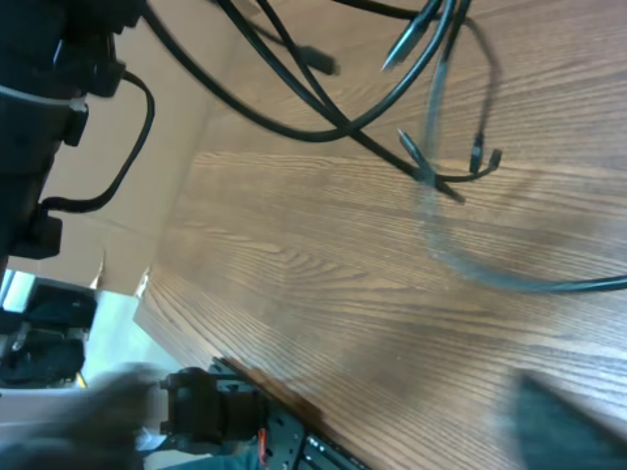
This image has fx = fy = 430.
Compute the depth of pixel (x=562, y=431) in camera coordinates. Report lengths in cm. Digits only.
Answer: 7.1
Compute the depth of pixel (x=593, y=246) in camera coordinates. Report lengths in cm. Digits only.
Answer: 37.2
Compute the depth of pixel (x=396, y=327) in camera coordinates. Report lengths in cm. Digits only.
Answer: 49.6
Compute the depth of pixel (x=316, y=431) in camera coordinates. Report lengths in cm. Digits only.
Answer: 53.1
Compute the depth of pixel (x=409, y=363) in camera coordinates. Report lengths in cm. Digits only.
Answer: 47.0
